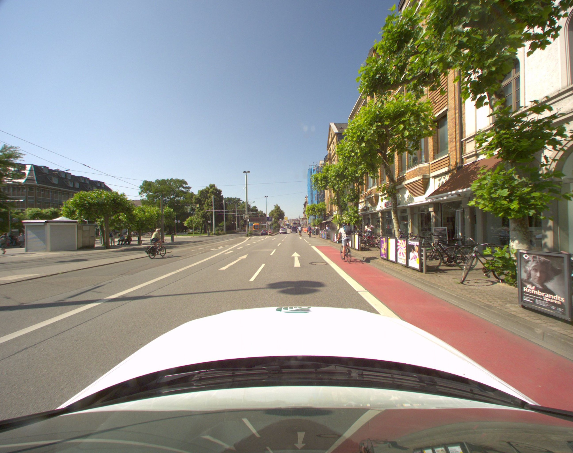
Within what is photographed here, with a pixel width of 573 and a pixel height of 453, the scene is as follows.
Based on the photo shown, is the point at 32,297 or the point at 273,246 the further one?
the point at 273,246

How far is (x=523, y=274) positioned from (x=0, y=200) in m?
51.2

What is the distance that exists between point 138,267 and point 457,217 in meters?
16.9

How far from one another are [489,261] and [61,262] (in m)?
21.0

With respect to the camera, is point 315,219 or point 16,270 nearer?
point 16,270

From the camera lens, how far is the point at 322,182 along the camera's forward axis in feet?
70.2

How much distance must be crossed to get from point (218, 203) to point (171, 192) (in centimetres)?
2257

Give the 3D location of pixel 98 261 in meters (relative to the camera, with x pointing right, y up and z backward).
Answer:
(-11.72, -2.19, -13.11)

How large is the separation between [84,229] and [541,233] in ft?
103

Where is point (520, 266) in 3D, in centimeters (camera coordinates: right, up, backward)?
(390, -69, -363)

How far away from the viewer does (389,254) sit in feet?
28.4

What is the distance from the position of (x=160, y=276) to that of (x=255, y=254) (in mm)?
6009

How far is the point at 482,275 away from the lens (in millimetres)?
6106

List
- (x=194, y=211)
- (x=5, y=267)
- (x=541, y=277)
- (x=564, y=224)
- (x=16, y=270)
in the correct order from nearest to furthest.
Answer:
(x=541, y=277), (x=564, y=224), (x=16, y=270), (x=5, y=267), (x=194, y=211)

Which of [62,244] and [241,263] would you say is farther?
[62,244]

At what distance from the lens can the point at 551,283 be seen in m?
3.22

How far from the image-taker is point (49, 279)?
808 cm

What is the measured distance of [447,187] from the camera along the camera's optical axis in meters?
9.13

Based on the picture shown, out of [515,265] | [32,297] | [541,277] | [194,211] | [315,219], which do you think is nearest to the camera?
[541,277]

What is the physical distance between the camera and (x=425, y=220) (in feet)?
49.8

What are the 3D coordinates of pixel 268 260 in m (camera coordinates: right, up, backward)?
(-1.10, -1.71, -10.42)

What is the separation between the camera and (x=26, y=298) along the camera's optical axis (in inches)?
222

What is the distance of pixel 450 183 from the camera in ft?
30.3
